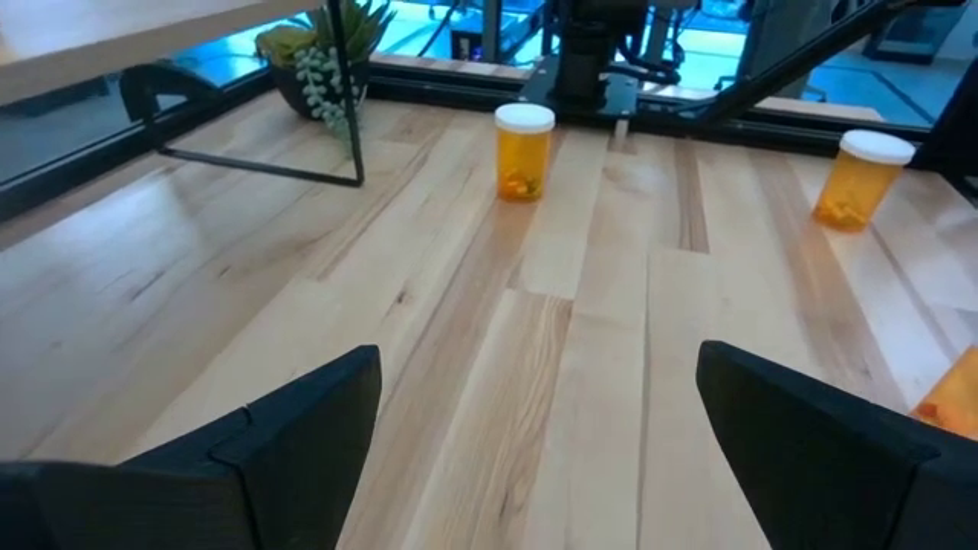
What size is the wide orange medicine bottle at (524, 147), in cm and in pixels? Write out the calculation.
Actual size ≈ 7.5 cm
Edge pixels: (524, 103), (524, 200)
Apparent size = 200 - 103 = 97 px
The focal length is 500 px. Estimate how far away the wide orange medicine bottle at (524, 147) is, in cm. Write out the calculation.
Depth = focal length · actual size / apparent size = 500 · 7.5 / 97 = 38.7 cm
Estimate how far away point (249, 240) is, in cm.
34.4
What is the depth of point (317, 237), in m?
0.35
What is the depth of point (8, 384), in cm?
24.0
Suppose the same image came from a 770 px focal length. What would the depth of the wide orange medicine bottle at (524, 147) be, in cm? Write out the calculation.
Depth = focal length · actual size / apparent size = 770 · 7.5 / 97 = 59.5 cm
